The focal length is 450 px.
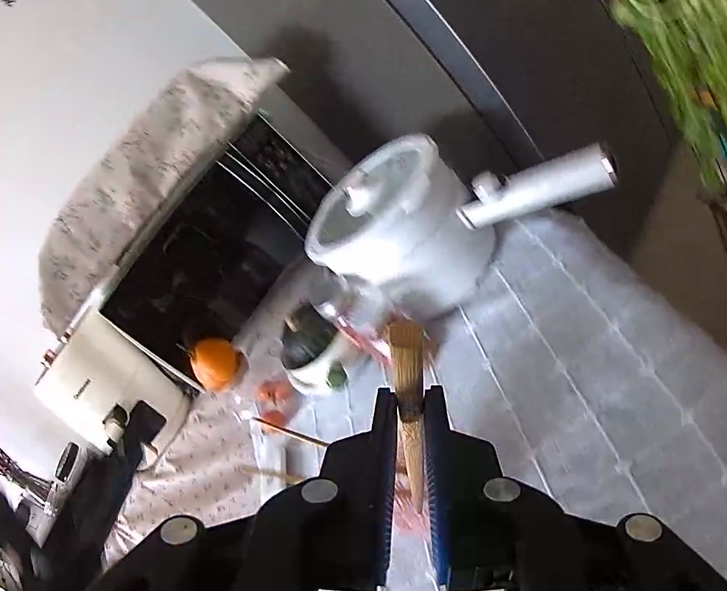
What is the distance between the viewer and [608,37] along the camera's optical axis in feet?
2.26

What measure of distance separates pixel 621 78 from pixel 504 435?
2.424 ft

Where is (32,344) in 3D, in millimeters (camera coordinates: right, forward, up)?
(-816, 887, -119)

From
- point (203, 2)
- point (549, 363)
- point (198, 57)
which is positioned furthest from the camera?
point (198, 57)

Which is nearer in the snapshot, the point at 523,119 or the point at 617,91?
the point at 523,119

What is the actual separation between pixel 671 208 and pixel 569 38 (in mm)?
431

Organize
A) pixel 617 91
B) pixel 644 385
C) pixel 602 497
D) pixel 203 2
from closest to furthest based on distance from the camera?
pixel 602 497, pixel 644 385, pixel 617 91, pixel 203 2

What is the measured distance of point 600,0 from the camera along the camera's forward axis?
668 mm

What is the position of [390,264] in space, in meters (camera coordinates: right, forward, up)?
(0.034, 0.569, 0.039)

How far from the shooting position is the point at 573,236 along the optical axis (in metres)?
0.55

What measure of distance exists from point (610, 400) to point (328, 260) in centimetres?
38.5

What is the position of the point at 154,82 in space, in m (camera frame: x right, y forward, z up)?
(-0.515, 0.921, 0.504)

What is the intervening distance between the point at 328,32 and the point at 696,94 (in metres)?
0.64

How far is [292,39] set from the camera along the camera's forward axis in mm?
799

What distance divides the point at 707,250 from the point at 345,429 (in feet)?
2.40

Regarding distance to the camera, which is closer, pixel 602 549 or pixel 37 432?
pixel 602 549

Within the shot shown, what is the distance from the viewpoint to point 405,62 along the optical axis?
663mm

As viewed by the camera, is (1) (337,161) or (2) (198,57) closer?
(2) (198,57)

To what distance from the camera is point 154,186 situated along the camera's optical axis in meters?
0.68

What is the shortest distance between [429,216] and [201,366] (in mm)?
415

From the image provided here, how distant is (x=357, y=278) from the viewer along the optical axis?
0.59 metres

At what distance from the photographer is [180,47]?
923 mm

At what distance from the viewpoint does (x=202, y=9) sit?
2.943 ft
